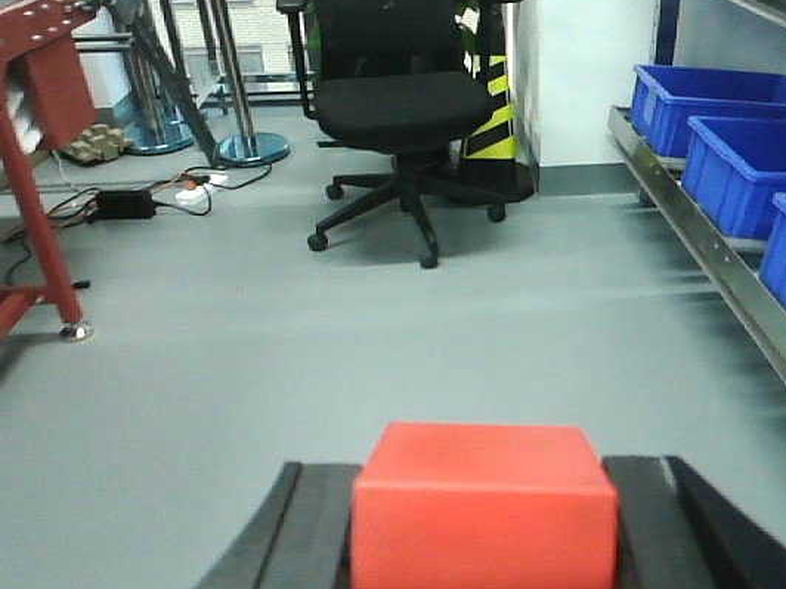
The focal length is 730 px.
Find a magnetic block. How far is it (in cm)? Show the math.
Pixel: (483, 526)
Opposite edges: (352, 555), (615, 555)
Size in the image = 615 − 352 = 263 px
Real size ≈ 3.2 cm
Depth = focal length × real size ÷ size in the image = 730 × 3.2 ÷ 263 = 8.9 cm
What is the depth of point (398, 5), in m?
2.256
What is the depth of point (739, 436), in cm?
153.6
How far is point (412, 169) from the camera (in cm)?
227.9
